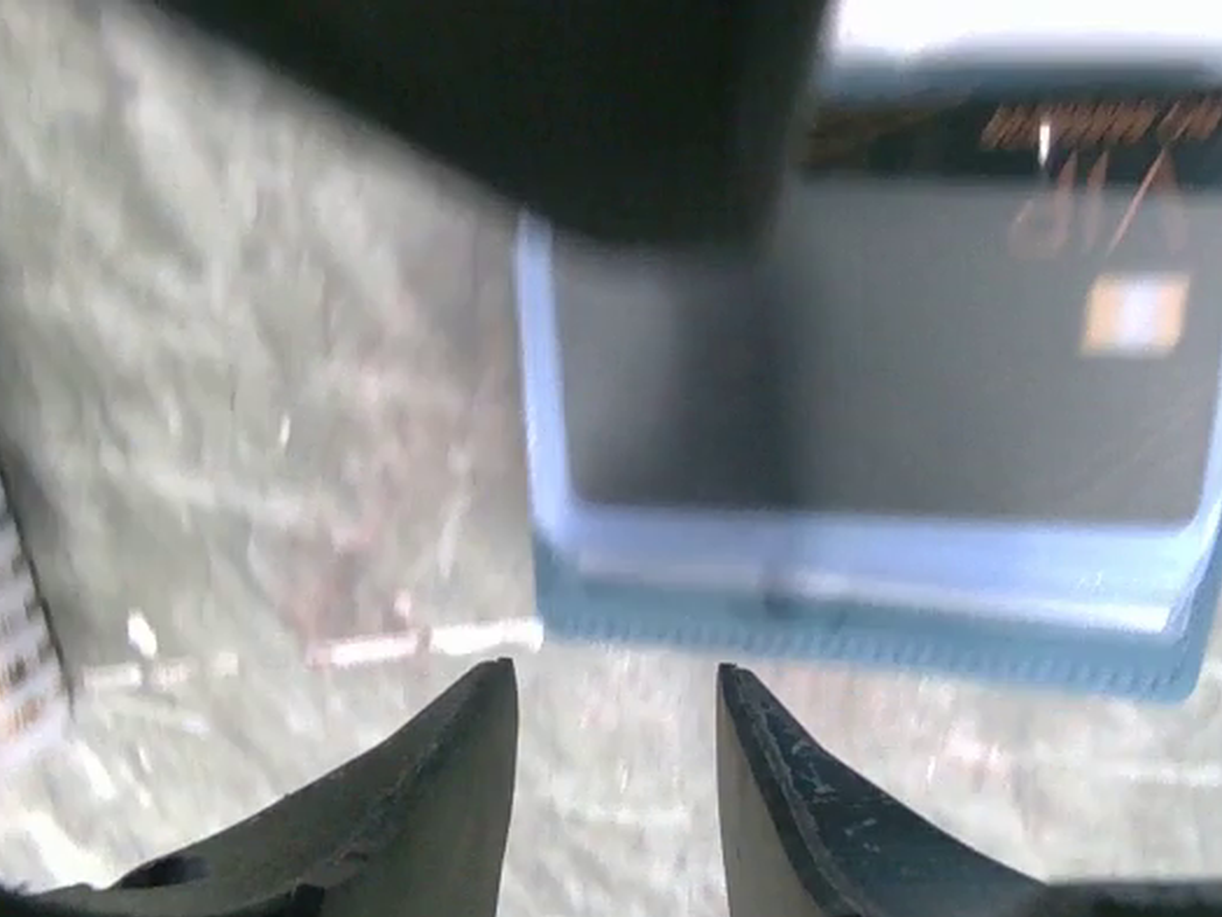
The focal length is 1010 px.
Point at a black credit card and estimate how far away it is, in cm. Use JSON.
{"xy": [950, 362], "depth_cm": 13.0}
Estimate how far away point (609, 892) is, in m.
0.201
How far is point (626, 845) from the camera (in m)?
0.195
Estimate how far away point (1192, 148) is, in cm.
11.4
